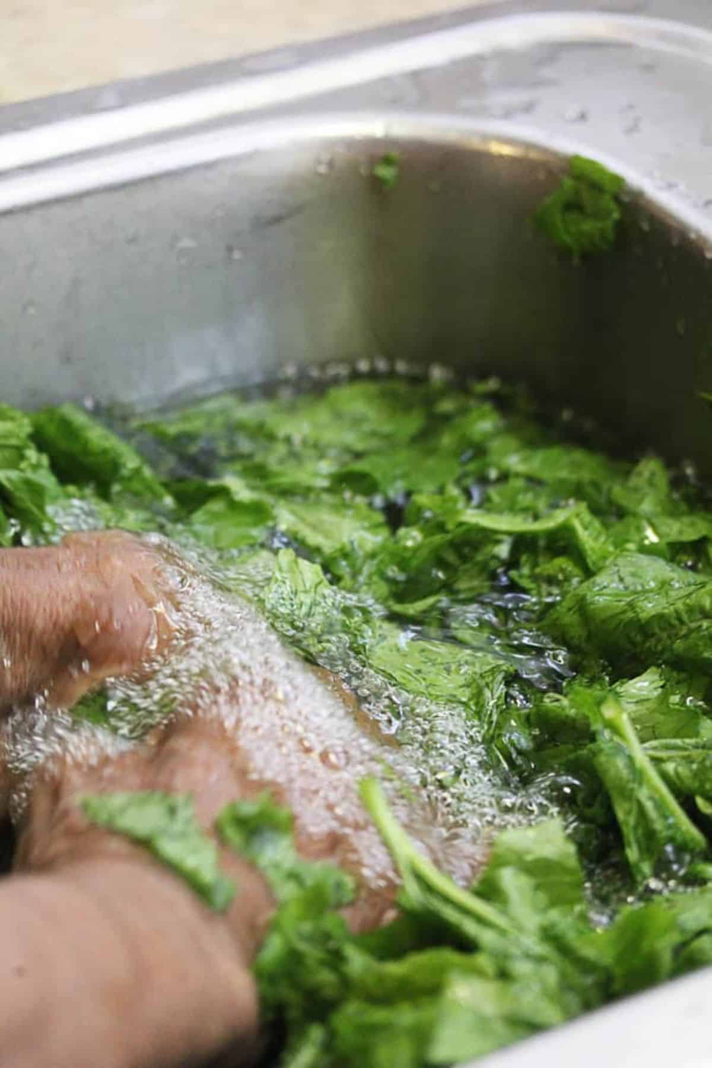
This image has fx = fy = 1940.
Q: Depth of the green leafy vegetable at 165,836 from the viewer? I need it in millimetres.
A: About 552 mm
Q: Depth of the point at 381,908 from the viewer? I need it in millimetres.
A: About 581 mm
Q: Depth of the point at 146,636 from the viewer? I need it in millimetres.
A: About 684 mm
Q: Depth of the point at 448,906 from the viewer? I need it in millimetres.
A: About 551 mm
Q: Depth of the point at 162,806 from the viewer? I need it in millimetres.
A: About 561 mm
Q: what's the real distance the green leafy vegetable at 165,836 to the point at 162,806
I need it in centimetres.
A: About 1.2 cm
